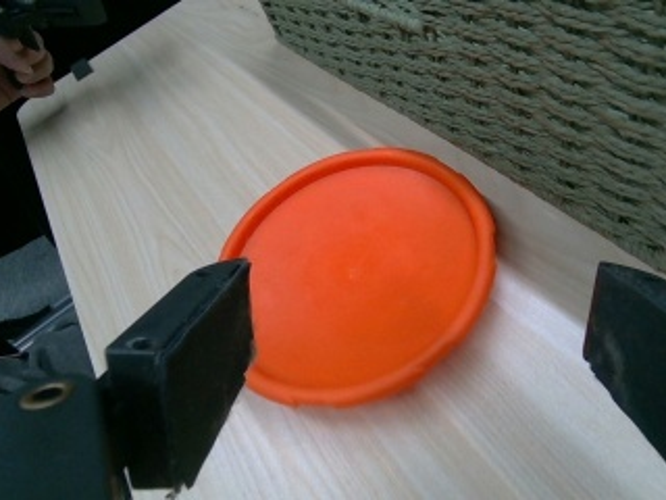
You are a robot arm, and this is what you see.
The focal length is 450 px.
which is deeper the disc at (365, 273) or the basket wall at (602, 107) disc
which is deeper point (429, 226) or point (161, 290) point (161, 290)
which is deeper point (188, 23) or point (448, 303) point (188, 23)
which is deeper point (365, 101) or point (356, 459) point (365, 101)
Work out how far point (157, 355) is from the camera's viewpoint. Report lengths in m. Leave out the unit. 0.064
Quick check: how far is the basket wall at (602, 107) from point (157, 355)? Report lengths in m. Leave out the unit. 0.168
